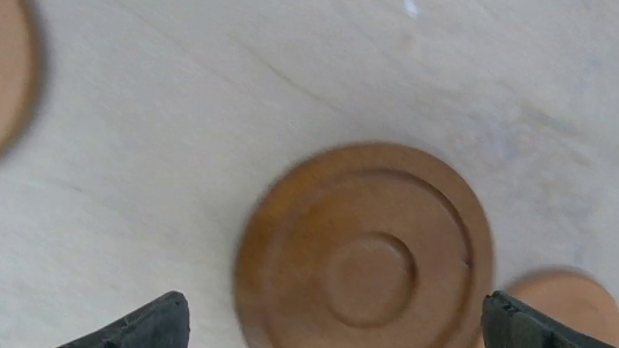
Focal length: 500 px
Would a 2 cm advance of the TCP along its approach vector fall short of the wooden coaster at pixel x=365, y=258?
Yes.
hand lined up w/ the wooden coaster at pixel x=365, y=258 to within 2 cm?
No.
